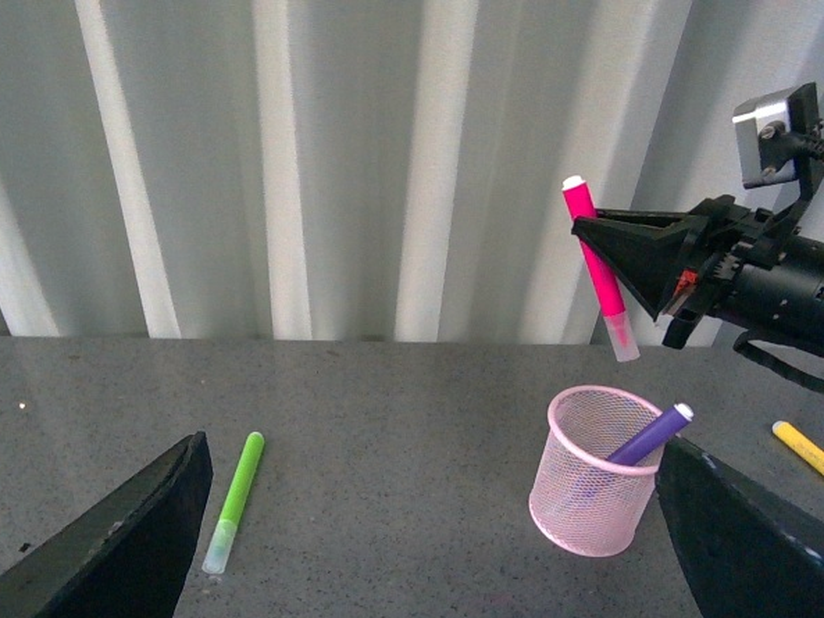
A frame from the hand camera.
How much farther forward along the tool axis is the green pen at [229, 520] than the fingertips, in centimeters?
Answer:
Around 21.2 centimeters to go.
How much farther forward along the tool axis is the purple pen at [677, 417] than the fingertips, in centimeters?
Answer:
Around 21.6 centimeters to go.
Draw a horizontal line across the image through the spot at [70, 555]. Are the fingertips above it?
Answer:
Yes.
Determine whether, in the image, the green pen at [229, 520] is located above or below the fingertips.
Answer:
The green pen at [229, 520] appears below the fingertips in the image.
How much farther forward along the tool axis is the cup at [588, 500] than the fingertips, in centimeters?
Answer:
Around 19.6 centimeters to go.
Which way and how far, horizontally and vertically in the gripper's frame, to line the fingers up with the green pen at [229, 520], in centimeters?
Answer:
The sideways and vertical offset from the gripper's axis to the green pen at [229, 520] is 11.9 centimeters left and 25.0 centimeters down.
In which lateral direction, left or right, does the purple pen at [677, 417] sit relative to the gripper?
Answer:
right
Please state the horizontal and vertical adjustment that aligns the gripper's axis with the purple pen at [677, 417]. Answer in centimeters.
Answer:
Move the gripper 19.0 centimeters right and 15.8 centimeters down.
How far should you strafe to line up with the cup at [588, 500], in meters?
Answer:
It's 0.135 meters right.
